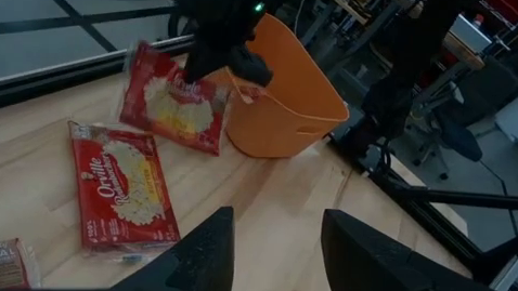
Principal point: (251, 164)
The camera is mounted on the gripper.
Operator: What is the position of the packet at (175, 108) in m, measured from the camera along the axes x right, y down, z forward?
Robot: (-0.095, -0.070, 0.443)
